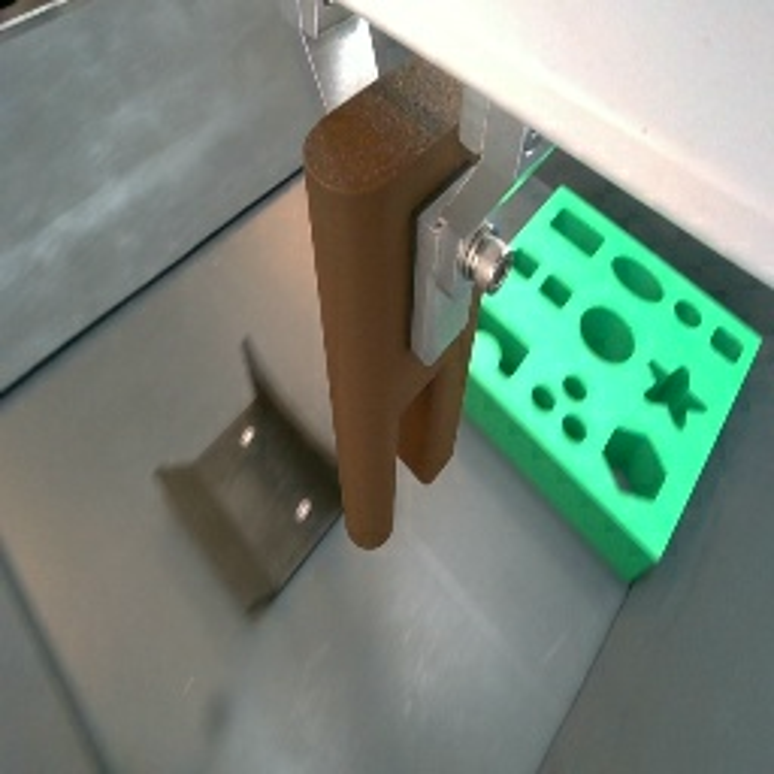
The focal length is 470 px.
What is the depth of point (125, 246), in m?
0.492
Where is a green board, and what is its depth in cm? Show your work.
Location: (600, 373)
Endpoints: (528, 474), (682, 276)
Size in the image = sqrt((682 - 528)^2 + (474 - 276)^2) = 251 px
Actual size ≈ 23.5 cm
Depth = focal length * actual size / size in the image = 470 * 23.5 / 251 = 44.0 cm
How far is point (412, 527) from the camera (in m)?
0.411
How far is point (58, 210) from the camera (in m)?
0.461
